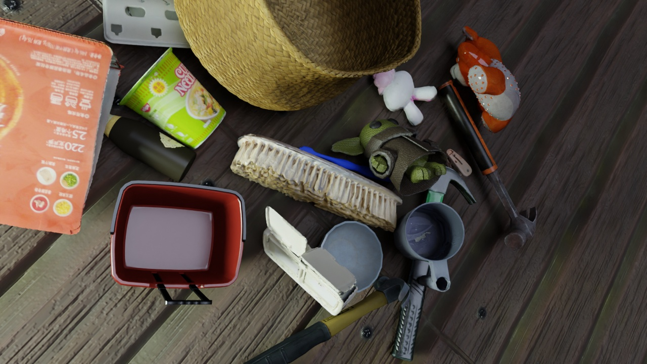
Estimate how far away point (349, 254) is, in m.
0.69
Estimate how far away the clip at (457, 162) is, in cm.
82.2
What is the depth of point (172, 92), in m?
0.56
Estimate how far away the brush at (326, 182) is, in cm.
68.0
